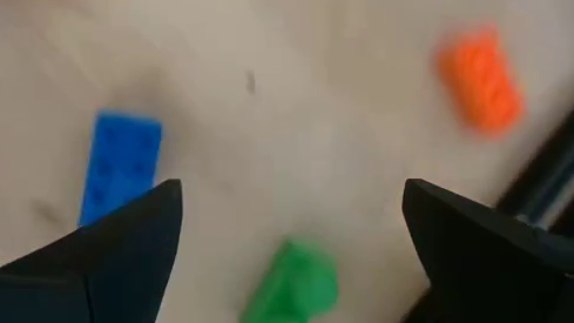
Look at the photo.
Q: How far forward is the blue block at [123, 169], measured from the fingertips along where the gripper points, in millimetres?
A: about 74 millimetres
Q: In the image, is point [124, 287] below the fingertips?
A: yes
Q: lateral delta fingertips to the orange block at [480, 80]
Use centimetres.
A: 13.0 centimetres to the right
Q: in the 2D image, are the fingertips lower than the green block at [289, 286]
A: no
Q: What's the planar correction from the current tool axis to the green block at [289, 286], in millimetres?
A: 8 millimetres to the right, then 105 millimetres down
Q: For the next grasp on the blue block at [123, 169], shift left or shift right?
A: left
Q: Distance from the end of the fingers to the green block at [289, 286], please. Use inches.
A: about 5.1 inches
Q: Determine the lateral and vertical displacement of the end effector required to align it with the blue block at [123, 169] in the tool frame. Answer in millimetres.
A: 77 millimetres to the left, then 30 millimetres down
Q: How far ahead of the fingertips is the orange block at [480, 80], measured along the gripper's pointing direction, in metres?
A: about 0.136 metres
